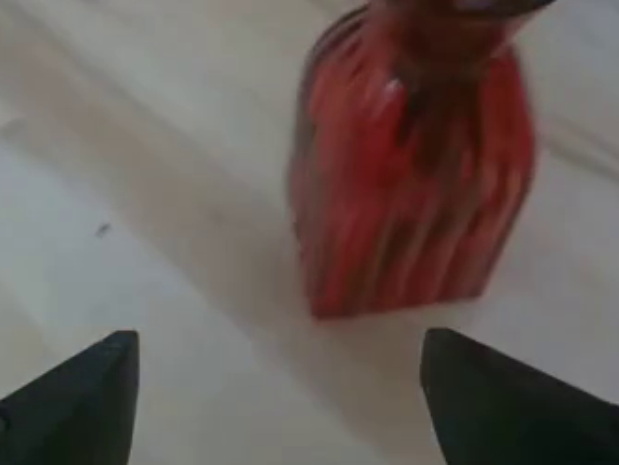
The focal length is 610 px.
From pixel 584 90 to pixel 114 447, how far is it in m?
0.199

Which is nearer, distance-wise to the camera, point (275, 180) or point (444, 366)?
point (444, 366)

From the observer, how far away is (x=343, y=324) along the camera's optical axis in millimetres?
184

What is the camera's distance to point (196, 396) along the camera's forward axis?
0.568 ft

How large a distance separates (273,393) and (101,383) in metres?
0.100

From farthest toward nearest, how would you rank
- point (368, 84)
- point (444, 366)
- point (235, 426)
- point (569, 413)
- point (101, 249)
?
1. point (101, 249)
2. point (235, 426)
3. point (368, 84)
4. point (444, 366)
5. point (569, 413)

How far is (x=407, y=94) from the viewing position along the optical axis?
128mm

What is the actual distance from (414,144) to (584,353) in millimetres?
91

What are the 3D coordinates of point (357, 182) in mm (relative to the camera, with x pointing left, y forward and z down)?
(-10, 141, -11)

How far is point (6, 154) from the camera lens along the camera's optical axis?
0.683 ft

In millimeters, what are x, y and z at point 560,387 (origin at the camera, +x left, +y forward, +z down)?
(-33, 86, 21)

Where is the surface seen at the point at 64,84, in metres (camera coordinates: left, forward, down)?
(0.094, 0.222, -0.056)

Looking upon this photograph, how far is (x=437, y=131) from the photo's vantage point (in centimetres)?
13.2

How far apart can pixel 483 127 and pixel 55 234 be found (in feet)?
0.451

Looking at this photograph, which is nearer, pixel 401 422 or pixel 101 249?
pixel 401 422

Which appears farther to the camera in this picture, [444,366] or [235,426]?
[235,426]

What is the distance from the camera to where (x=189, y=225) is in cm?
19.7

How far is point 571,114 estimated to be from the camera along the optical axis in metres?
0.218

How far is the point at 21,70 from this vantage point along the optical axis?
0.225 metres

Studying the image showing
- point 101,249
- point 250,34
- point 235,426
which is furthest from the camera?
point 250,34

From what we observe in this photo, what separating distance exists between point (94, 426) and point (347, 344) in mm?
112

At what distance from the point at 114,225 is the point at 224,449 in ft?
0.266

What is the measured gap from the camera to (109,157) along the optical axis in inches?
8.18
